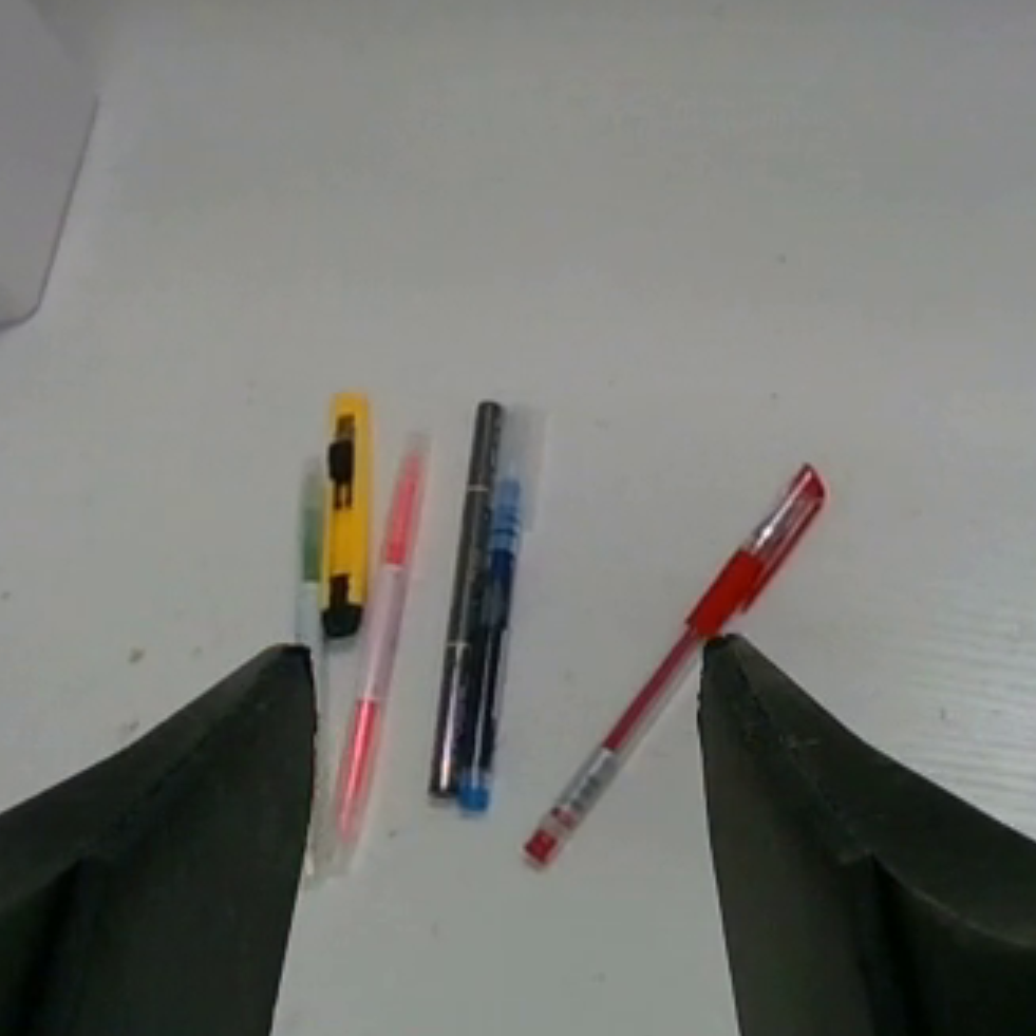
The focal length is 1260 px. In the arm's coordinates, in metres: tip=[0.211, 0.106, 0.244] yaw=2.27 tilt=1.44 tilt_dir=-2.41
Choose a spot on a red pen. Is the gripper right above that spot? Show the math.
Red pen: at (752, 565)
Spot straight below the gripper: (767, 1009)
Error right in the picture ≈ 0.010 m
Error up in the picture ≈ 0.130 m
Picture right, in the arm's axes = (cos(yaw), sin(yaw)) = (cos(2.27), sin(2.27)) = (-0.644, 0.765)
Picture up, in the arm's axes = (-sin(yaw), cos(yaw)) = (-0.765, -0.644)
Move = error right × picture right + error up × picture up = 0.010 × (-0.644, 0.765) + 0.130 × (-0.765, -0.644) = (-0.106, -0.076) m
New position = tip + move = (0.211, 0.106) + (-0.106, -0.076) = (0.105, 0.030) m
Length of the move = √((-0.106)² + (-0.076)²) = 0.130 m
Lined up (within 0.02 m)? 0.130 ≥ 0.02, so no
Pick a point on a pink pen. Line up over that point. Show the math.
Pink pen: at (388, 606)
Spot straight below the gripper: (767, 1009)
Error right in the picture ≈ -0.112 m
Error up in the picture ≈ 0.133 m
Picture right, in the arm's axes = (cos(yaw), sin(yaw)) = (cos(2.27), sin(2.27)) = (-0.644, 0.765)
Picture up, in the arm's axes = (-sin(yaw), cos(yaw)) = (-0.765, -0.644)
Move = error right × picture right + error up × picture up = -0.112 × (-0.644, 0.765) + 0.133 × (-0.765, -0.644) = (-0.030, -0.171) m
New position = tip + move = (0.211, 0.106) + (-0.030, -0.171) = (0.181, -0.065) m
Length of the move = √((-0.030)² + (-0.171)²) = 0.174 m
Lined up to begin with (within 0.02 m)? 0.174 ≥ 0.02, so no
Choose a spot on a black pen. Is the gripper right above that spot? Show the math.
Black pen: at (457, 676)
Spot straight below the gripper: (767, 1009)
Error right in the picture ≈ -0.086 m
Error up in the picture ≈ 0.104 m
Picture right, in the arm's axes = (cos(yaw), sin(yaw)) = (cos(2.27), sin(2.27)) = (-0.644, 0.765)
Picture up, in the arm's axes = (-sin(yaw), cos(yaw)) = (-0.765, -0.644)
Move = error right × picture right + error up × picture up = -0.086 × (-0.644, 0.765) + 0.104 × (-0.765, -0.644) = (-0.024, -0.133) m
New position = tip + move = (0.211, 0.106) + (-0.024, -0.133) = (0.187, -0.027) m
Length of the move = √((-0.024)² + (-0.133)²) = 0.135 m
Lined up (within 0.02 m)? 0.135 ≥ 0.02, so no
